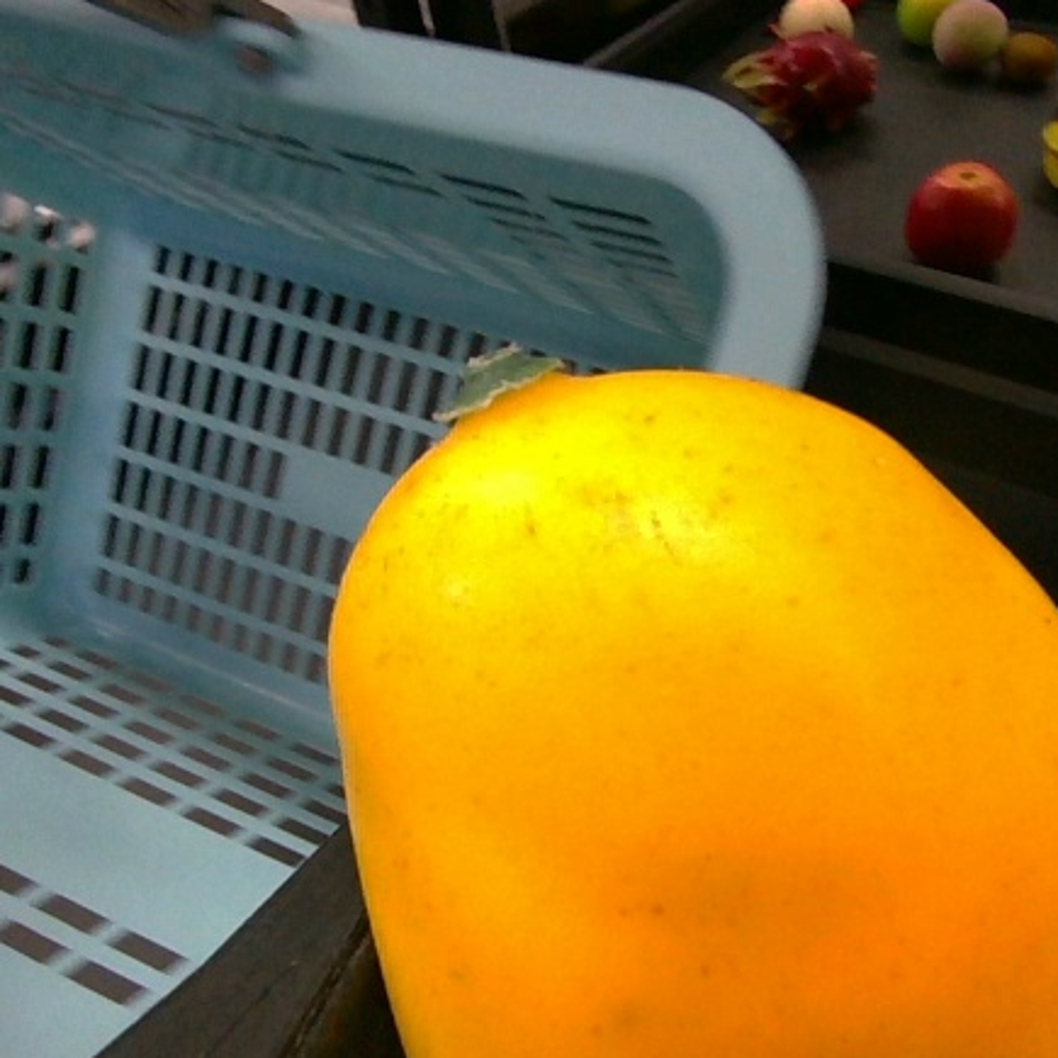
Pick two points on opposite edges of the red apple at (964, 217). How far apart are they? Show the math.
True size ≈ 9.4 cm
Edges: (911, 202), (1014, 231)
Size in pixels = √((1014 − 911)² + (231 − 202)²) = 107 px
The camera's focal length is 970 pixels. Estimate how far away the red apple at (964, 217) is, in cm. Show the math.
Depth = focal length × true size / size in pixels = 970 × 9.4 / 107 = 85.2 cm
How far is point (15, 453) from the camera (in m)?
0.43
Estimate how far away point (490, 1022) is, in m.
0.06
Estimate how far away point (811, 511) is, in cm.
6.6
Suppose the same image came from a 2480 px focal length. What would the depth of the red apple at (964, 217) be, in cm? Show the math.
Depth = focal length × true size / size in pixels = 2480 × 9.4 / 107 = 217.9 cm
